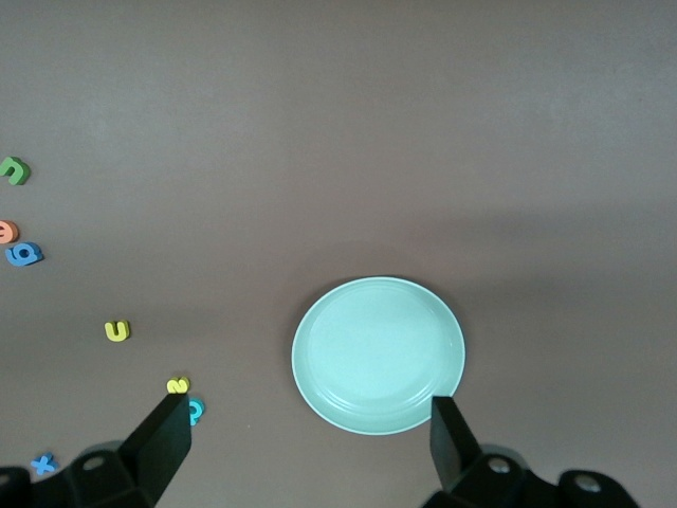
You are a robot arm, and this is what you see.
Would the gripper have to move left or right to meet the blue plate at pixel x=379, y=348?
Answer: right
